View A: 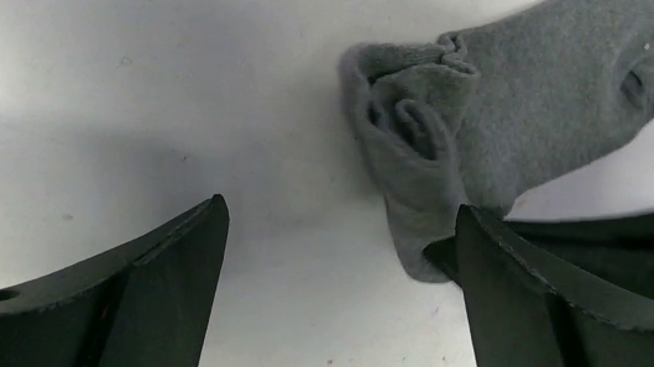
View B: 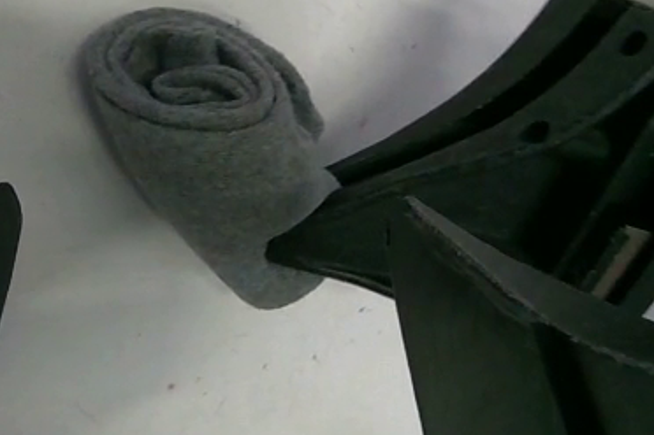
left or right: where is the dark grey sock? left
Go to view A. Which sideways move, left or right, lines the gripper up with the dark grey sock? right
